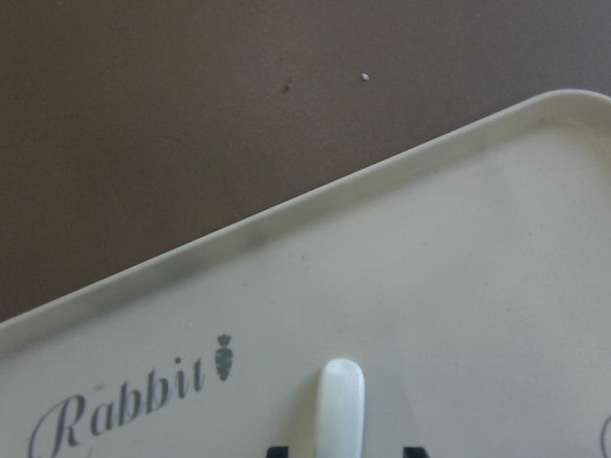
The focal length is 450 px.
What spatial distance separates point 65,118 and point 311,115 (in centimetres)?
11.5

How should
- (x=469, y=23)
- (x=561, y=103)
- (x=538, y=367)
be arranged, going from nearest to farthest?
(x=538, y=367)
(x=561, y=103)
(x=469, y=23)

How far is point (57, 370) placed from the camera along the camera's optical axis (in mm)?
177

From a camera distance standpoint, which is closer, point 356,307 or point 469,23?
point 356,307

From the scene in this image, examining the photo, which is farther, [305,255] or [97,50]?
[97,50]

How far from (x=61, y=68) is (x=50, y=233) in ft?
0.273

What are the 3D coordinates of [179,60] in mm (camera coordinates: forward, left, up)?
(214, 61, 81)

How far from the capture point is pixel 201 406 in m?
0.172

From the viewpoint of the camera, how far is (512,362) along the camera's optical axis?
0.171 m

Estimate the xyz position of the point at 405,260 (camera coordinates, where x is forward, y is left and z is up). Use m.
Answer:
(0.182, -0.041, -0.013)

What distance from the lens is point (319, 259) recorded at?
0.184m

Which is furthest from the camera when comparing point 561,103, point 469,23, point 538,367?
point 469,23

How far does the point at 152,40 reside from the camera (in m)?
0.218

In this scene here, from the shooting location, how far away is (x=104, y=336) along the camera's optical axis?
0.180 m

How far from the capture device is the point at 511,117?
191 mm

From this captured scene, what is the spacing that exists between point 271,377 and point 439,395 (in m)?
0.064

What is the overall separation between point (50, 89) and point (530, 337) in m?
0.240

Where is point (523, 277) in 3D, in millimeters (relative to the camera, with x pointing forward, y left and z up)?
(178, -87, -19)

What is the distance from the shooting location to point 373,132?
0.200 metres

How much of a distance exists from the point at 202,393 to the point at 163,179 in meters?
0.093

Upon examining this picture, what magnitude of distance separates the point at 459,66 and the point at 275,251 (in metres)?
0.121

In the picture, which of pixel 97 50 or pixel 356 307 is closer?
pixel 356 307

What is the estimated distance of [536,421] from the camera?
6.48 inches
